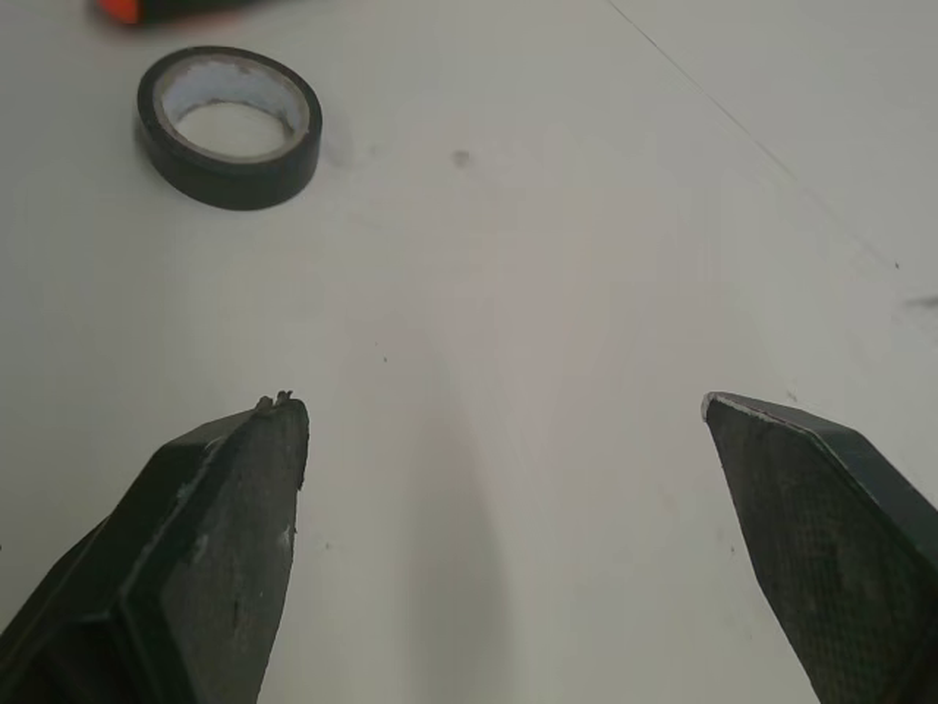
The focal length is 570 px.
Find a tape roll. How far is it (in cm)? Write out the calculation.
Pixel: (197, 77)
Endpoints: (139, 128), (321, 128)
Size in pixels = 321 - 139 = 182 px
Real size ≈ 4.9 cm
Depth = focal length · real size / size in pixels = 570 · 4.9 / 182 = 15.3 cm
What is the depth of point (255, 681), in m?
0.070
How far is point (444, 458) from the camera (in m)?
0.150
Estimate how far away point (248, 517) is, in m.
0.071
